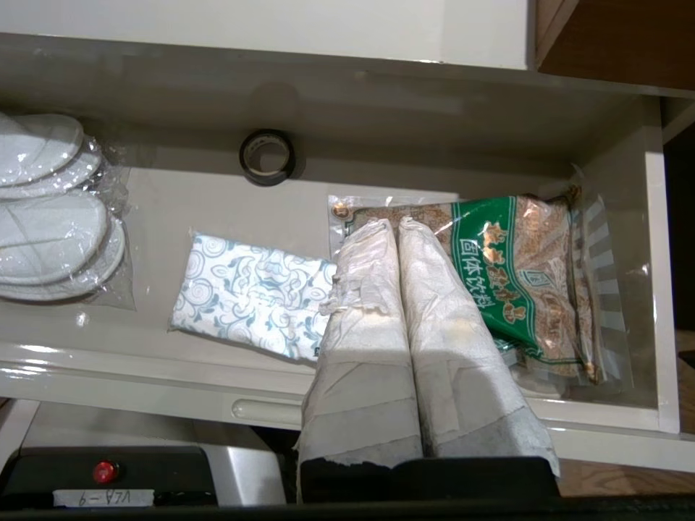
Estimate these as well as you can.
Point to the black tape roll, then give the depth in inches.
=> (268, 155), 21.3 in
Point to a patterned tissue pack.
=> (252, 293)
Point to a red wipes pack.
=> I can't find the red wipes pack in this picture.
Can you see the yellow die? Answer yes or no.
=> no
